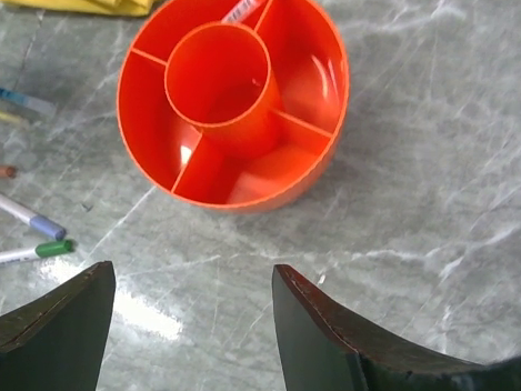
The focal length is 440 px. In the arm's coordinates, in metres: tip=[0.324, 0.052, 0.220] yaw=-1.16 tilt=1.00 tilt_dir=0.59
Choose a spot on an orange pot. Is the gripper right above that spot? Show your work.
Orange pot: at (303, 71)
Going straight down, the gripper lands at: (272, 267)
Offset right in the image ~ 0.030 m
Offset up in the image ~ 0.149 m
Image right, in the arm's axes = (cos(yaw), sin(yaw)) = (cos(-1.16), sin(-1.16)) = (0.399, -0.917)
Image up, in the arm's axes = (-sin(yaw), cos(yaw)) = (0.917, 0.399)
Move = offset right * image right + offset up * image up = 0.030 * (0.399, -0.917) + 0.149 * (0.917, 0.399) = (0.149, 0.032) m
New position = tip + move = (0.324, 0.052) + (0.149, 0.032) = (0.473, 0.084) m
Length of the move = sqrt(0.149**2 + 0.032**2) = 0.152 m
Lined up (within 0.02 m)? 0.152 >= 0.02, so no
